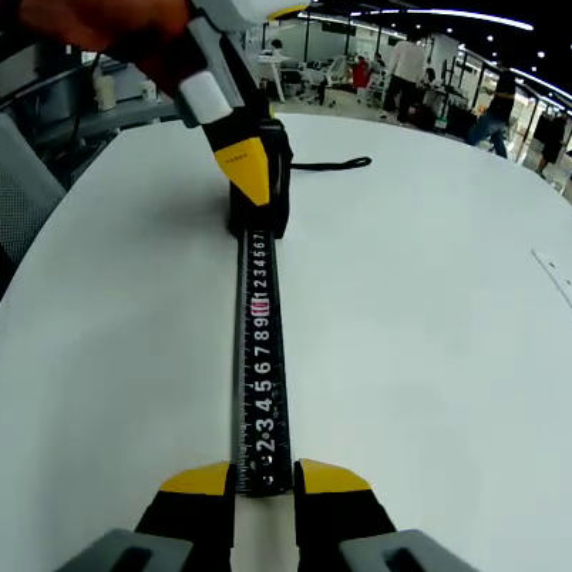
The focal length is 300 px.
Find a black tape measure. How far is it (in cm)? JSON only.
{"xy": [265, 448], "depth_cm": 11.9}
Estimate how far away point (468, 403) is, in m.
0.149
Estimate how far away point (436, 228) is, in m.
0.261
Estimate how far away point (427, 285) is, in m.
0.208
